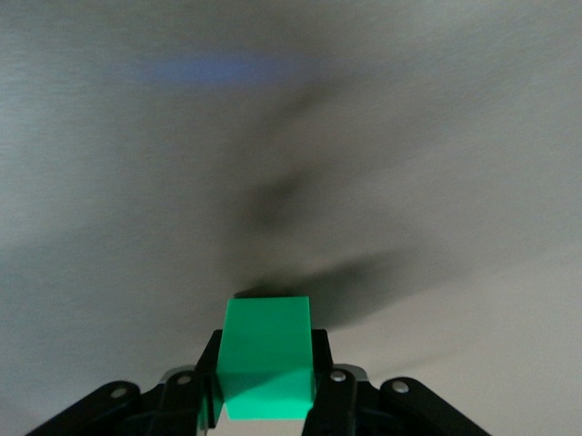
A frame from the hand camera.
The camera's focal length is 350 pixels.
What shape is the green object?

A cube-like block

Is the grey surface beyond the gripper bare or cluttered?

Bare

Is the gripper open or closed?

Closed on an object

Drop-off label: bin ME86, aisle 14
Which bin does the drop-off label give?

The label gives bin ME86.

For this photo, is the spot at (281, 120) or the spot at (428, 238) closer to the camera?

The spot at (281, 120)

